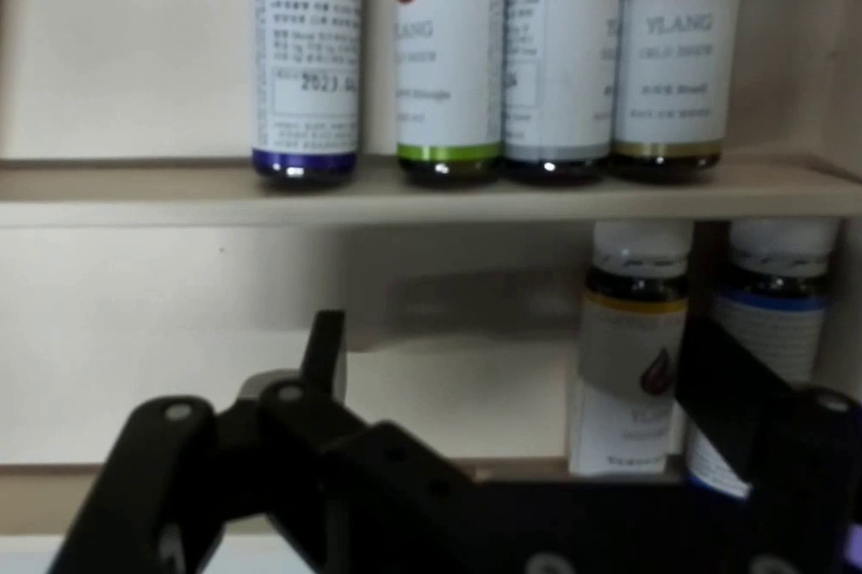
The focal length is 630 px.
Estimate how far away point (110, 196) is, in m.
0.140
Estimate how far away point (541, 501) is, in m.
0.088
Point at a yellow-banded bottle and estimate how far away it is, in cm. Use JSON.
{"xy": [629, 410], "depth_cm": 15.2}
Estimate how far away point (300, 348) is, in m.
0.172
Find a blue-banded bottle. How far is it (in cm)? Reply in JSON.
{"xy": [780, 325], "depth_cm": 14.6}
